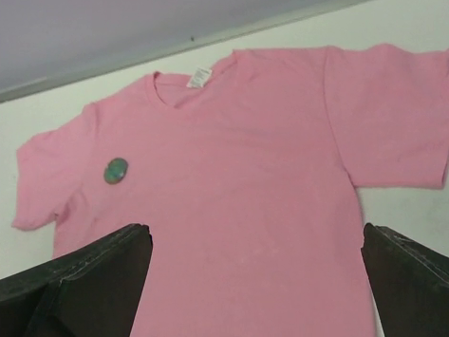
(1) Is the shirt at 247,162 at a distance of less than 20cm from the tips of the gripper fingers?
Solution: nope
